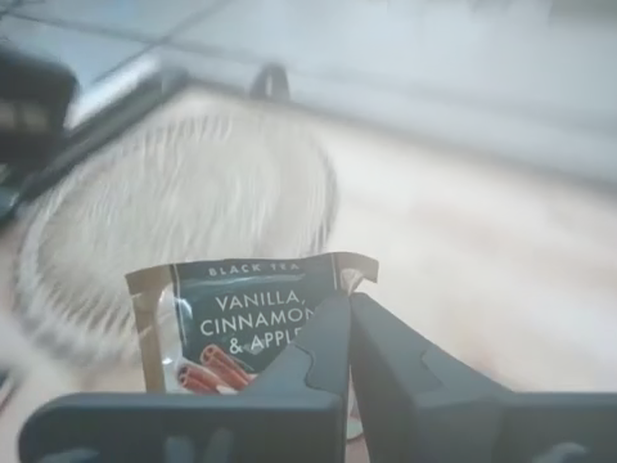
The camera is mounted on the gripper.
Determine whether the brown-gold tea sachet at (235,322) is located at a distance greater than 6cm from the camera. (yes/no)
yes
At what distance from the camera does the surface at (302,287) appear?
10.4cm
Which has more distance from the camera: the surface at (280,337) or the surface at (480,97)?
the surface at (480,97)
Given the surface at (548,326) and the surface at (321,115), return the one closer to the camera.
the surface at (548,326)
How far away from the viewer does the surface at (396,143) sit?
49.6cm
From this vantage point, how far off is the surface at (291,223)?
43.2cm
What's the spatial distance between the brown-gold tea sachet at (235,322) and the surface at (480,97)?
213.6cm
